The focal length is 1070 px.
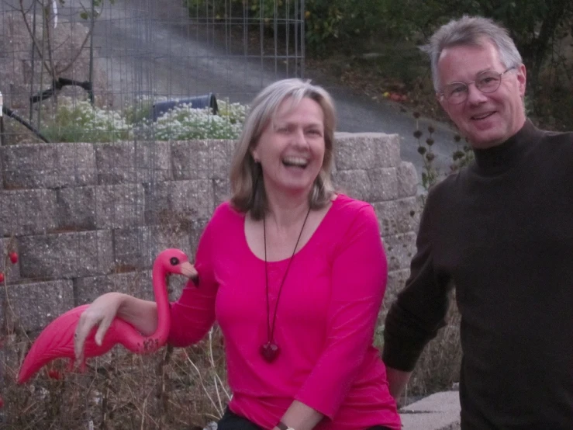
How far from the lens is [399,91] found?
16.0 m

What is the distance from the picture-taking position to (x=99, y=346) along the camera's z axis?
11.6 feet

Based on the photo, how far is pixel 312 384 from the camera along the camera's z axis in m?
3.22

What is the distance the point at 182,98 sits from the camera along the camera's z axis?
27.0ft

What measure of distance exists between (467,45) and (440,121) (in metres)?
12.4

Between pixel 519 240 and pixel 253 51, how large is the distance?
6.76m

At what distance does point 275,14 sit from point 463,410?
4.88 metres

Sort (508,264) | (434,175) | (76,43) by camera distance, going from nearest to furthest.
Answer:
(508,264)
(434,175)
(76,43)

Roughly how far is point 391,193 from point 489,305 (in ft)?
19.4

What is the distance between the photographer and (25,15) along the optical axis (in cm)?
765

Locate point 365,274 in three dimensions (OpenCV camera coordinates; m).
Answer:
(0.25, 0.18, 3.33)

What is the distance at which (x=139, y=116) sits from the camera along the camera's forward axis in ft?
23.6

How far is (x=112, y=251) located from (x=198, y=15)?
2101mm

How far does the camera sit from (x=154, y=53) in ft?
24.2

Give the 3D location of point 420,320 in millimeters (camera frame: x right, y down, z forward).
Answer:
(448, 351, 3574)

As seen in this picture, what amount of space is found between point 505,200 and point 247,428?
1062 millimetres

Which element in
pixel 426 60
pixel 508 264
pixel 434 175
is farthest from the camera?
pixel 426 60

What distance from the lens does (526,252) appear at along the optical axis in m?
3.04

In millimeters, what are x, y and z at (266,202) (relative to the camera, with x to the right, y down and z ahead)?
(-68, -43, 3621)

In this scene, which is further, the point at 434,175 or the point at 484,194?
the point at 434,175

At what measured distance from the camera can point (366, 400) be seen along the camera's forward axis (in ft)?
11.0

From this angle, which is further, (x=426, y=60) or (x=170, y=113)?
(x=426, y=60)
